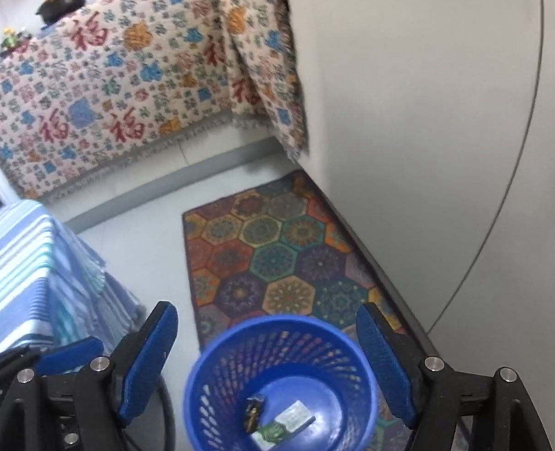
which is deeper the hexagon-patterned rug at (267,258) or the spot at pixel (459,242)
the hexagon-patterned rug at (267,258)
which is deeper the floral cloth at (121,84) or the green-and-white wrapper at (284,425)
the floral cloth
which is deeper the spot at pixel (472,180) or the small dark wrapper at (254,410)
the small dark wrapper at (254,410)
which is deeper the spot at pixel (354,110) or the spot at pixel (421,161)
the spot at pixel (354,110)
